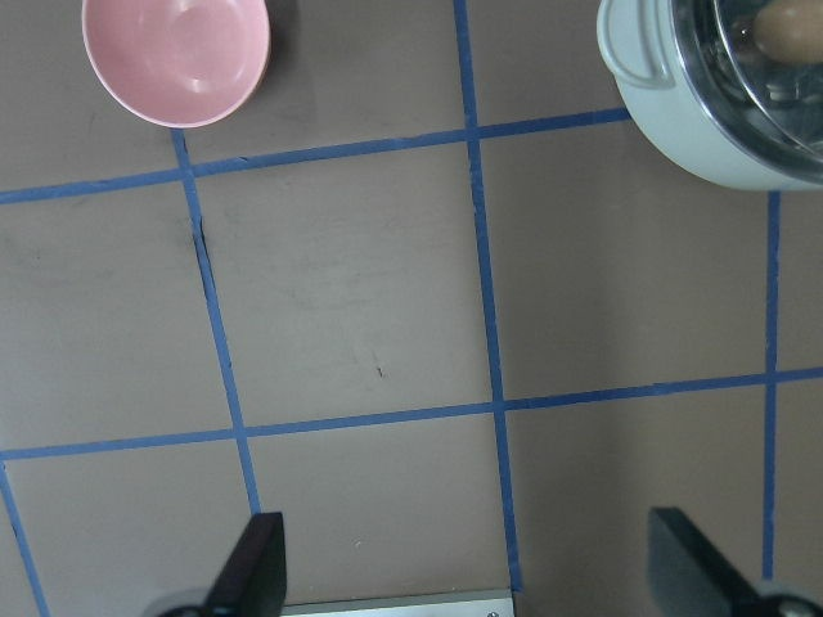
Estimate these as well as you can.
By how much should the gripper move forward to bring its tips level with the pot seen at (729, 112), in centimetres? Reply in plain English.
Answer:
In the pointing direction, the distance still to close between the jaws and the pot seen at (729, 112) is 20.8 cm.
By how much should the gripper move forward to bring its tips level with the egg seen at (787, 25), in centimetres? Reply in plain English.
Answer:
In the pointing direction, the distance still to close between the jaws and the egg seen at (787, 25) is 25.7 cm.
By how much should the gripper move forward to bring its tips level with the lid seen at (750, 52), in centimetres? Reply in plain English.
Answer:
In the pointing direction, the distance still to close between the jaws and the lid seen at (750, 52) is 28.1 cm.
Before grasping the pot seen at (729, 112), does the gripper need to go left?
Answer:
No.
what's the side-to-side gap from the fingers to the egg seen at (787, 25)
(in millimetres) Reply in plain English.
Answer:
The side-to-side move that centers the gripper on the egg seen at (787, 25) is 236 mm right.
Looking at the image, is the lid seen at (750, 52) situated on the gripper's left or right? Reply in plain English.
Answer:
To reach the lid seen at (750, 52), the hand has to go right.
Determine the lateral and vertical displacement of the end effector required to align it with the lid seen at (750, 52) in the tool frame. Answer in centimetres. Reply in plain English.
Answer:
To center the lid seen at (750, 52) on the tool axis, the gripper moves 22.5 cm right and 21.2 cm up.
